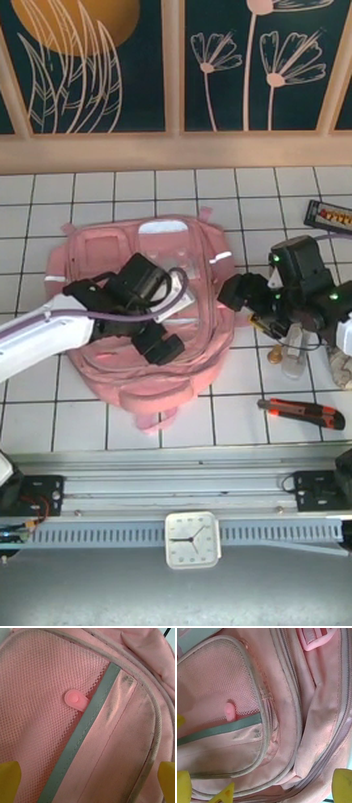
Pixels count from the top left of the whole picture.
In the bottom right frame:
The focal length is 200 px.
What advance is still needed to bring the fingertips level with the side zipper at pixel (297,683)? About 112 millimetres.
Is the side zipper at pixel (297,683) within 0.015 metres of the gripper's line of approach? Nope.
